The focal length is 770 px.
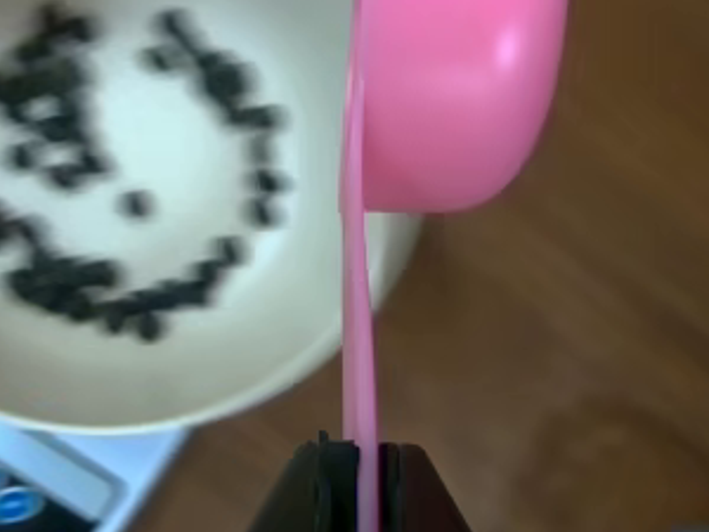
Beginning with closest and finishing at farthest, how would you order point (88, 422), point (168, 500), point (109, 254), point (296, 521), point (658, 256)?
point (296, 521) → point (88, 422) → point (109, 254) → point (168, 500) → point (658, 256)

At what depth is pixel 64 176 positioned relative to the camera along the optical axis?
25.6 cm

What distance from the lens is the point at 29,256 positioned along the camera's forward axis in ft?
0.816

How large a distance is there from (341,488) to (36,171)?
20.8 cm

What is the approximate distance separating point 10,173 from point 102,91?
0.041 meters

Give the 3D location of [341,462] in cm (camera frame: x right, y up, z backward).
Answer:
(-0.1, -2.2, -8.7)

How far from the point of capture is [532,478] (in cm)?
33.6

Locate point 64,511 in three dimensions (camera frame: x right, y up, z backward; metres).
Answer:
(-0.097, -0.082, -0.265)

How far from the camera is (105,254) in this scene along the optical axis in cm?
25.7

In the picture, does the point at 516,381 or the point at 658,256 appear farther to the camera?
the point at 658,256

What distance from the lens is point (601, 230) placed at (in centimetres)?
35.6

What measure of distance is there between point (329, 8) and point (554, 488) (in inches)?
8.85

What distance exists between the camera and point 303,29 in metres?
0.256

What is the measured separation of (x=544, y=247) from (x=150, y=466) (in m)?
0.191

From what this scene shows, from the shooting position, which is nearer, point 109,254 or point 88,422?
point 88,422

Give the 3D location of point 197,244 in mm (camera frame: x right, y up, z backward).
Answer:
(-54, 8, -265)

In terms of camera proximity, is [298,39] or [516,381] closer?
[298,39]

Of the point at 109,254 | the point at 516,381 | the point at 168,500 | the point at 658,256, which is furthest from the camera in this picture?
the point at 658,256

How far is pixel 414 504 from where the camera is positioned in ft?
0.251

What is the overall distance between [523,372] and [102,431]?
20.1 centimetres

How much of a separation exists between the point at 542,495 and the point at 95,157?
230 millimetres

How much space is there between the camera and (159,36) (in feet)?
0.870

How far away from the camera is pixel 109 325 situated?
0.825 ft
